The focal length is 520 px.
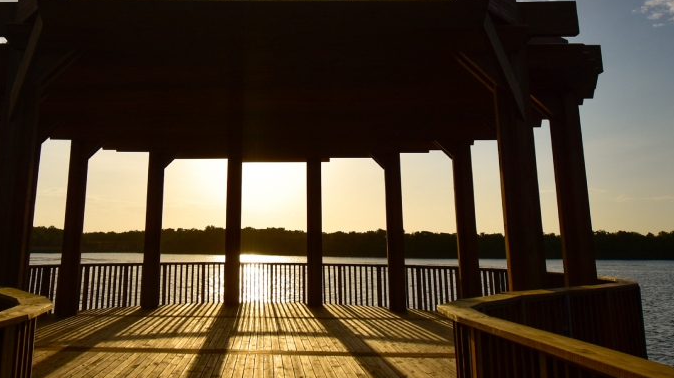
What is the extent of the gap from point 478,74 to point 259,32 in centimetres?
266

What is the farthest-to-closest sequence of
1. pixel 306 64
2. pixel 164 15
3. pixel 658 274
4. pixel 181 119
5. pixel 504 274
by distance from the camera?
pixel 658 274 → pixel 504 274 → pixel 181 119 → pixel 306 64 → pixel 164 15

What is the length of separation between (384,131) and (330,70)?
381 centimetres

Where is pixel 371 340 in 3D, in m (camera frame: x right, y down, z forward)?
(0.48, 2.32, 8.35)

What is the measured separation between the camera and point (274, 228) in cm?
5268

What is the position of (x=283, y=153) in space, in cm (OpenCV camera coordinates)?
(-133, -87, 1241)

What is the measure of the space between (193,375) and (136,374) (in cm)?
64

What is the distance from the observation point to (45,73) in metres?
5.62

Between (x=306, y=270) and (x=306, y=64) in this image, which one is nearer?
(x=306, y=64)

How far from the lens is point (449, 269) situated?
1287cm

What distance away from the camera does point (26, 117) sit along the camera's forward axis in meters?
5.73

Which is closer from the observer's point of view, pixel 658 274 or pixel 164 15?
pixel 164 15

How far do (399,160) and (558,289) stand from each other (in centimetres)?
748

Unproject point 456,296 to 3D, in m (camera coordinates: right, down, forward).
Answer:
(2.92, 2.69, 13.95)

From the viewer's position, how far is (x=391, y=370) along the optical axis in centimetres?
641

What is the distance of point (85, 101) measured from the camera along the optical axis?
25.9ft

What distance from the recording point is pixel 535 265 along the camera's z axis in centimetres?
653

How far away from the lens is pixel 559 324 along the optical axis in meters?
5.11

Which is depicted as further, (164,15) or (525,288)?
(525,288)

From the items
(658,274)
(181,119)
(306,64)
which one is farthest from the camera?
(658,274)

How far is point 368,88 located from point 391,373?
3855 mm

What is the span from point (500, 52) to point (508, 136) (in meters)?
1.01

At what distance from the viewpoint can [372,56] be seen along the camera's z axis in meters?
6.49
